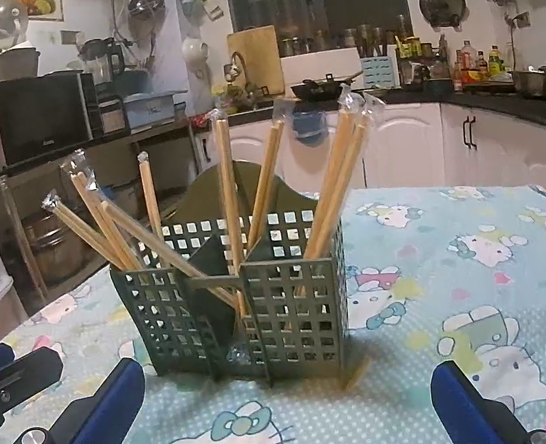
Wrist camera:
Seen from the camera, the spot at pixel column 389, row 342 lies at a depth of 10.8 in.
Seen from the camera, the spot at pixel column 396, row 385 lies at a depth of 9.0 in.
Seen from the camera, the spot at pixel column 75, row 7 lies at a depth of 53.7 in.
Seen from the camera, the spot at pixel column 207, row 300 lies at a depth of 10.3 in.
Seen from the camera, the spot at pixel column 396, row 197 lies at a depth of 24.5 in.
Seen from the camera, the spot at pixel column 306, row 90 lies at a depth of 66.7 in.
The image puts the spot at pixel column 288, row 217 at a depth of 11.3 in.
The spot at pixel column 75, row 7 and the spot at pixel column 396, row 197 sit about 70.2 in from each other.
